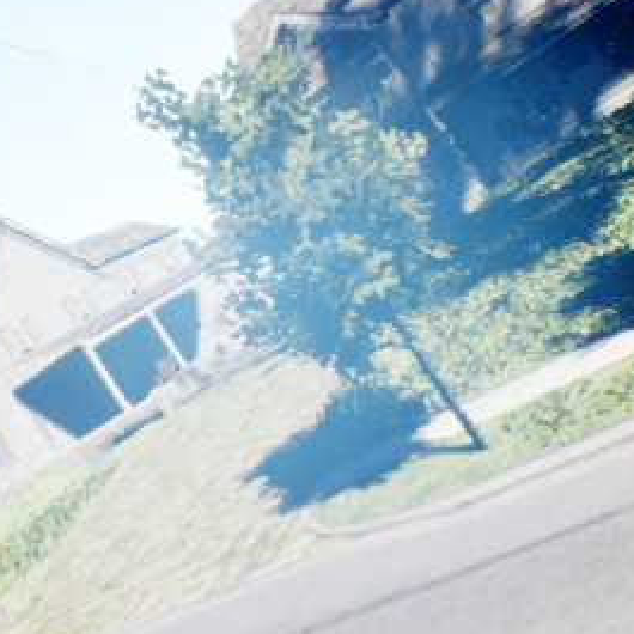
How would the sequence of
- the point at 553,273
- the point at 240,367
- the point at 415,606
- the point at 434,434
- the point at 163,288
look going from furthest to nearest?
the point at 163,288 > the point at 240,367 > the point at 553,273 > the point at 434,434 > the point at 415,606

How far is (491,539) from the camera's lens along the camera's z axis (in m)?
8.87

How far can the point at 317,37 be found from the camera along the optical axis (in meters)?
25.2

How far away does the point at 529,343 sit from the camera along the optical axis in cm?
1374

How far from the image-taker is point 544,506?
8911 millimetres

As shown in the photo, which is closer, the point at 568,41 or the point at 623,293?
the point at 623,293

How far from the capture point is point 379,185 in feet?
31.7

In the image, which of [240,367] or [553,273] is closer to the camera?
[553,273]

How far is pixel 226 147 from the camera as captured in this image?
413 inches

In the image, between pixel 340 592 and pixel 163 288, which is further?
pixel 163 288

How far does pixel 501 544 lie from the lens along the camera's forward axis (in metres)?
8.67

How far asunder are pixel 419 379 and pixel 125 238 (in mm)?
33456

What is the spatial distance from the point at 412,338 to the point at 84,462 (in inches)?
899

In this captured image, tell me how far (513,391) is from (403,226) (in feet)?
11.7

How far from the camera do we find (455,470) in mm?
10774

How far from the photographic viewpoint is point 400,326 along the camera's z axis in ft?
34.7

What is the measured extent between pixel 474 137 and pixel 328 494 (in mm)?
16627

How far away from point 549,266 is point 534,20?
38.0 feet

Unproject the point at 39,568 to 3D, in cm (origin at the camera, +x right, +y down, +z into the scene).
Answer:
(-744, 665, 2012)

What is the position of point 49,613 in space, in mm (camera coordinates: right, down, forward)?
(-5757, 6279, 16224)

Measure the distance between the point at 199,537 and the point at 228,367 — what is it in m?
15.3

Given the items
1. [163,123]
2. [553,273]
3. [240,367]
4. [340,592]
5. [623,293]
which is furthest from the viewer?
[240,367]

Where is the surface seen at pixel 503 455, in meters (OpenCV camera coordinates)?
(2.18, 1.64, 10.34)
